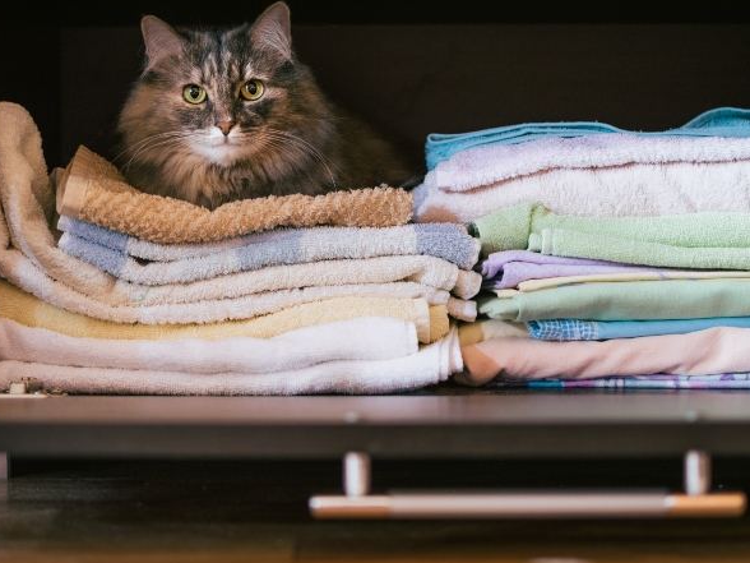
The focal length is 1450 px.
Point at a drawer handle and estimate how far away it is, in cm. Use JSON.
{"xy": [531, 501], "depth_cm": 82.5}
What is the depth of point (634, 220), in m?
1.022
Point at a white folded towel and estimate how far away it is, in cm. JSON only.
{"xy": [211, 360], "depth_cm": 99.3}
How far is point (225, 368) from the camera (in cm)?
99.4
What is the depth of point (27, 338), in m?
1.016
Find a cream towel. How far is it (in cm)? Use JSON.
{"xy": [129, 303], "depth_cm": 101.5}
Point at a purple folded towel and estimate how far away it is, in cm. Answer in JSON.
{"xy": [541, 268], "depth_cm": 100.2}
